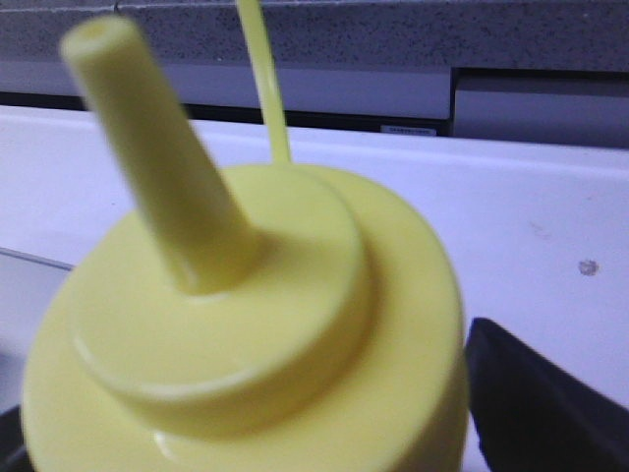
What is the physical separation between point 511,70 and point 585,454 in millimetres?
267

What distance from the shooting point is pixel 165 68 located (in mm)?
376

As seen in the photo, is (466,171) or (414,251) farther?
(466,171)

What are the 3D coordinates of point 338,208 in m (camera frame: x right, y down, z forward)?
(0.004, -0.002, 0.075)

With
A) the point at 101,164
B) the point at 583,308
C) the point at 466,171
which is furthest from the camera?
the point at 101,164

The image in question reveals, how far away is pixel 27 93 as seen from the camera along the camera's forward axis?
1.556 feet

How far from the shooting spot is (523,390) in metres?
0.09

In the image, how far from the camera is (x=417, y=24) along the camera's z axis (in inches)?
10.62

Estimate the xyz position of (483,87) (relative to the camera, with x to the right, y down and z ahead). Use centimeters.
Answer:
(10.7, -8.6, 30.3)

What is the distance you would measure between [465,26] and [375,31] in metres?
0.05

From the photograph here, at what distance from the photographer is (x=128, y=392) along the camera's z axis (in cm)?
5.3

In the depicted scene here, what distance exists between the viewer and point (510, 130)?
1.042ft

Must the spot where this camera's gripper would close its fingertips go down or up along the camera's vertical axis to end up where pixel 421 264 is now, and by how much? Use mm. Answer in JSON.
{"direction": "up", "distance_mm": 26}

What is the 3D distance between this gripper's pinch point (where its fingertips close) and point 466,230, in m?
0.18

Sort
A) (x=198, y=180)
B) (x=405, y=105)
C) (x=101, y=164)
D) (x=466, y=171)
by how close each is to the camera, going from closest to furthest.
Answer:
(x=198, y=180) < (x=466, y=171) < (x=405, y=105) < (x=101, y=164)

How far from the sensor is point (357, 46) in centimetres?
29.3

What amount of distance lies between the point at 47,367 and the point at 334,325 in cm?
4.1

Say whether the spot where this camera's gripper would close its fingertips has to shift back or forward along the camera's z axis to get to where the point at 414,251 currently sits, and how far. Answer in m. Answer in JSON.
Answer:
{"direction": "back", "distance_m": 0.039}

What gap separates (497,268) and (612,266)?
53 millimetres

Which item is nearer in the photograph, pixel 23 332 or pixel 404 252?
pixel 404 252

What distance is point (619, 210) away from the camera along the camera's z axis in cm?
26.1

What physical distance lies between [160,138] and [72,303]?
0.03 m

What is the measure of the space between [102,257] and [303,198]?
1.20 inches

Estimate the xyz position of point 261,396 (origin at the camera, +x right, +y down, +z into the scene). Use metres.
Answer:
(-0.005, 0.019, 0.053)

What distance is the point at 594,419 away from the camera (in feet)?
0.24

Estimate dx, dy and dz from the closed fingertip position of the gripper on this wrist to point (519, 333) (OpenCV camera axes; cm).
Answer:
(9.4, 1.9, 11.1)

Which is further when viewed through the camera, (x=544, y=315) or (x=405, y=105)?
(x=405, y=105)
